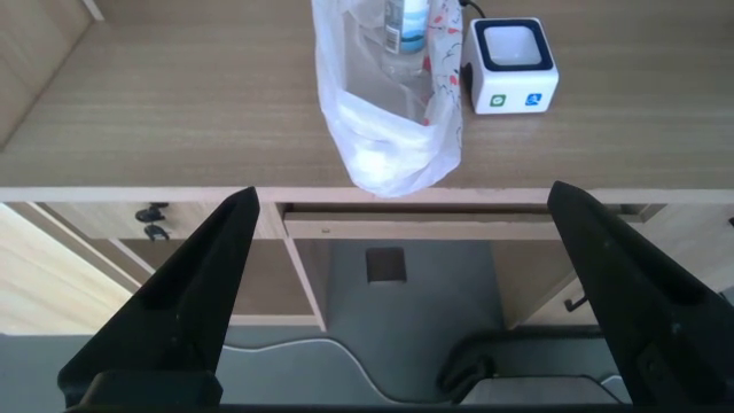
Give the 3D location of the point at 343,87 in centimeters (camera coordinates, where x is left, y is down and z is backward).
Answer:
(2.0, -11.3, -33.8)

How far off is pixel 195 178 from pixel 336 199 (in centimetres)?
16.0

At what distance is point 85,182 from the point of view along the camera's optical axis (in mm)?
419

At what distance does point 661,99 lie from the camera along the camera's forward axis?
50.4 cm

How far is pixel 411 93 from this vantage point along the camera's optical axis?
481 millimetres

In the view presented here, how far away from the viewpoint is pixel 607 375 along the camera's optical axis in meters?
0.99

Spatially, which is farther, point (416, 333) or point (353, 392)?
point (416, 333)

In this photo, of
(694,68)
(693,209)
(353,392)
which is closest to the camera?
(693,209)

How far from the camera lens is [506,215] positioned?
50.6cm

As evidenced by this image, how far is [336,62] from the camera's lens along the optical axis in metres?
0.36

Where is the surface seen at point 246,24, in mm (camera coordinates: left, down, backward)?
(188, -297, -589)

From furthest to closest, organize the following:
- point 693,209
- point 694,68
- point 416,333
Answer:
point 416,333
point 694,68
point 693,209

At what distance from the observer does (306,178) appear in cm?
42.3

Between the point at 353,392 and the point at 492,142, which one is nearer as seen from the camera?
the point at 492,142

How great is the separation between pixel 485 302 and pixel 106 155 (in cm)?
96.9

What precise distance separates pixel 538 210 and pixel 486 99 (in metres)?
0.17

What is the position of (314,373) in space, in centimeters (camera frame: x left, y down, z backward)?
(13.2, 41.3, -97.9)

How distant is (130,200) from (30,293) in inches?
22.30

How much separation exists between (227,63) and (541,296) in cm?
74.3

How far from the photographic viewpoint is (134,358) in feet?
0.23

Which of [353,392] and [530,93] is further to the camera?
[353,392]

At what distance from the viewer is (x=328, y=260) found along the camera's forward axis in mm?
1088

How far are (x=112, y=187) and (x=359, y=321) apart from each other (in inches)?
29.99
